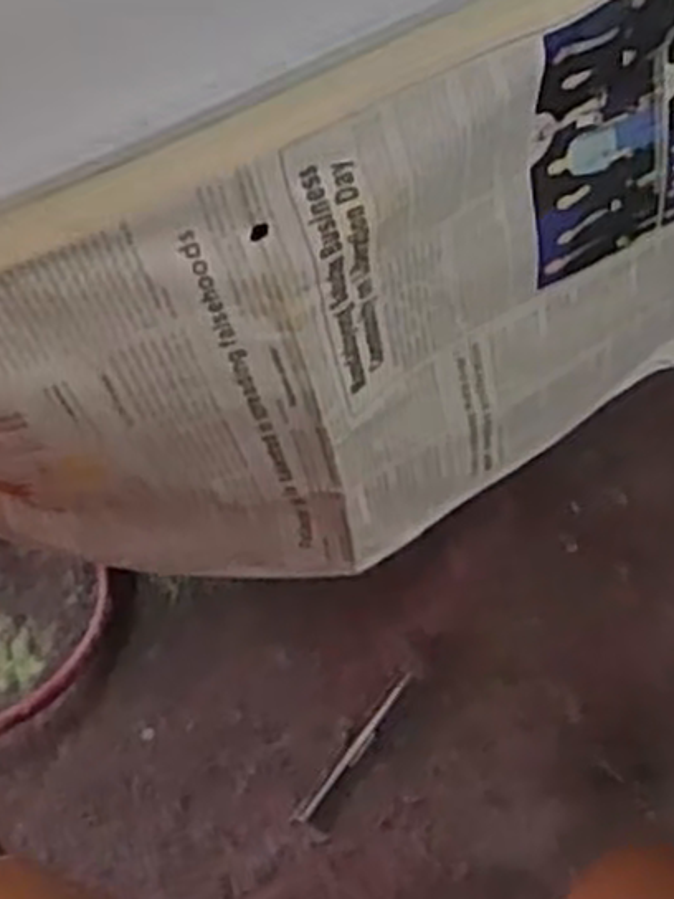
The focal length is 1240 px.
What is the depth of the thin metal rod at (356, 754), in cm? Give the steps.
Edges: (413, 674), (298, 823)
True size ~ 13.0 cm
Apparent size = sqrt((413 - 298)**2 + (823 - 674)**2) = 188 px
Distance from the camera = focal length * true size / apparent size = 1240 * 13.0 / 188 = 85.7 cm
